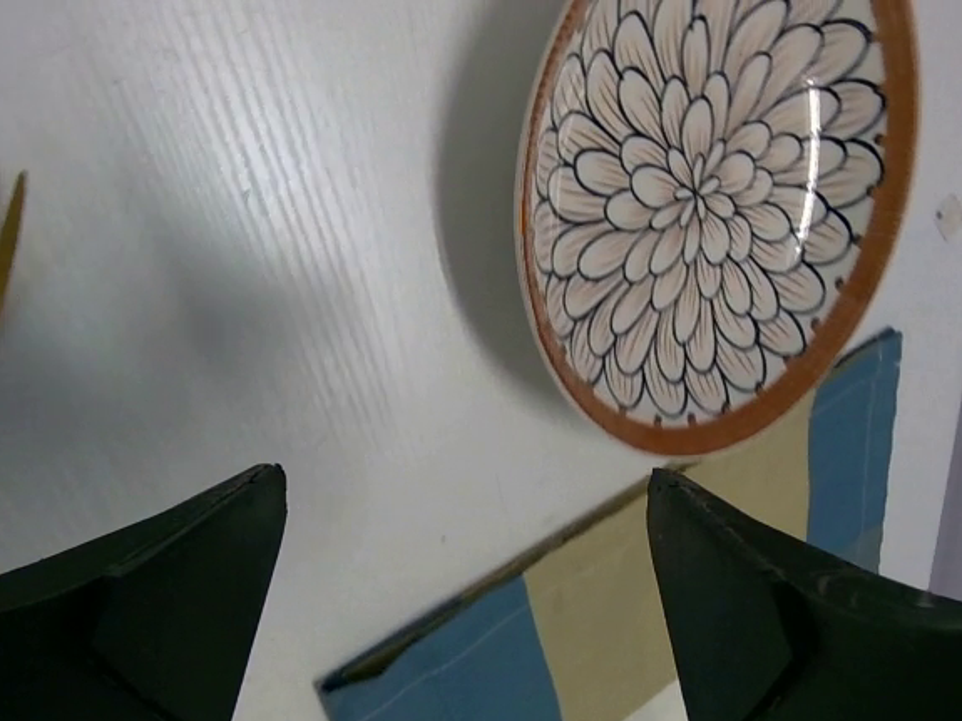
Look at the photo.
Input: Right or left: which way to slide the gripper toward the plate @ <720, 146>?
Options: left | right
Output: right
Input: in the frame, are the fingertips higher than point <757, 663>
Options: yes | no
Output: yes
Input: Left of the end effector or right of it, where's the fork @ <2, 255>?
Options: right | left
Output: left
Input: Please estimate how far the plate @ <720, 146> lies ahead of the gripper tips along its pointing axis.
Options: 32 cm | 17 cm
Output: 17 cm
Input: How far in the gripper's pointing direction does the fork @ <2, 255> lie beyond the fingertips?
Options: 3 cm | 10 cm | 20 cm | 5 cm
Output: 5 cm
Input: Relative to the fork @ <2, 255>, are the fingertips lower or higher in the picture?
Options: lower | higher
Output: lower
